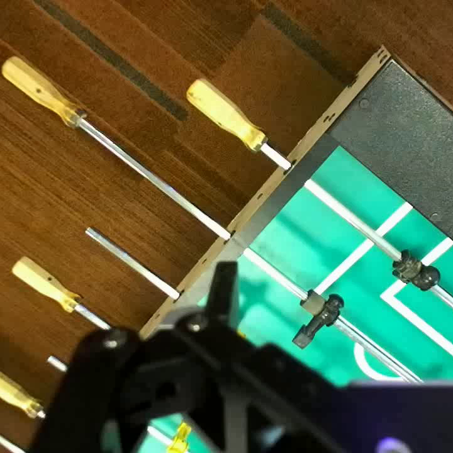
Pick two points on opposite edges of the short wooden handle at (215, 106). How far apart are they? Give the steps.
True size ~ 12.3 cm
Edges: (191, 85), (261, 145)
Size in the image = sqrt((261 - 191)**2 + (145 - 85)**2) = 92 px
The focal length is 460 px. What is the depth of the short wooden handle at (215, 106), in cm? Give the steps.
Distance = focal length * true size / size in the image = 460 * 12.3 / 92 = 61.5 cm
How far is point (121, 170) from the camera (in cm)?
164.1
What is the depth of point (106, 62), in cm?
149.5
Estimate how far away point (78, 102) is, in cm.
156.5
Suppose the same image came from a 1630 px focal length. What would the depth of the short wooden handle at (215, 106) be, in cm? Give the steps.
Distance = focal length * true size / size in the image = 1630 * 12.3 / 92 = 217.9 cm
